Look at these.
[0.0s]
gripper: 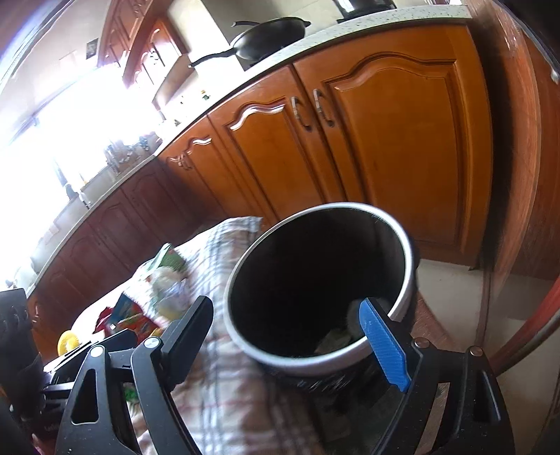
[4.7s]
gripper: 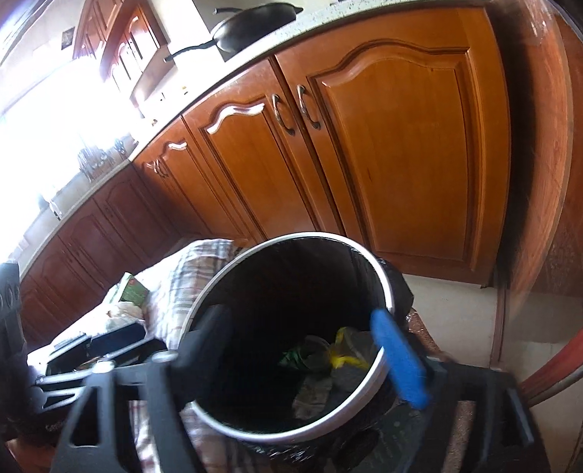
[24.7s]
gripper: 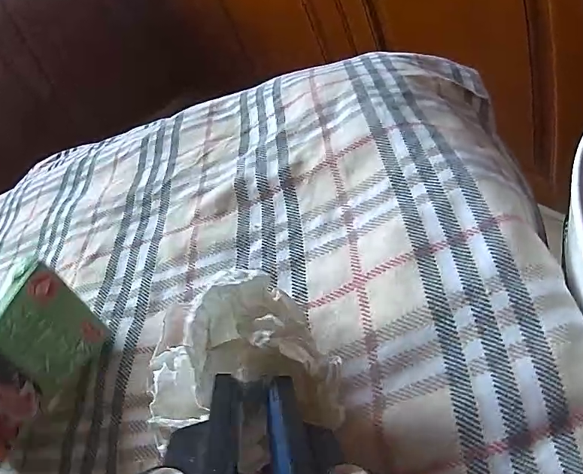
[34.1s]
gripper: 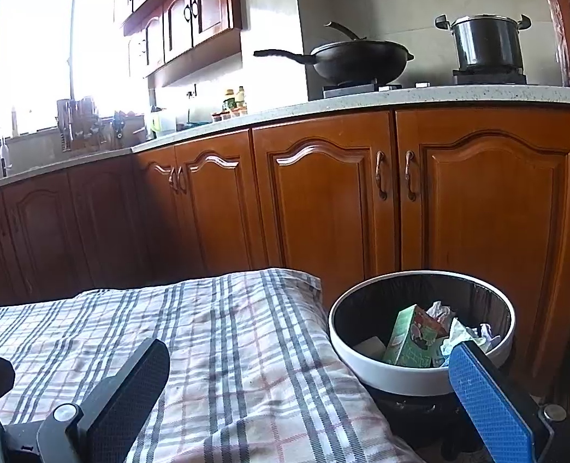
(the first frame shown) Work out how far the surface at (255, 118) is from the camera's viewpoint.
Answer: 61.5 cm
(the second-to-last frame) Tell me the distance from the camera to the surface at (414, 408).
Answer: 12.7 cm
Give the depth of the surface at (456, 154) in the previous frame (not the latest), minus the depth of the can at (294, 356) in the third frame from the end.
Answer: -7.5 cm
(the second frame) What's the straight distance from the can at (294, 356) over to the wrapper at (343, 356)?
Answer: 8.3 cm
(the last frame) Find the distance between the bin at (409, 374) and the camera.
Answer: 23.6 cm
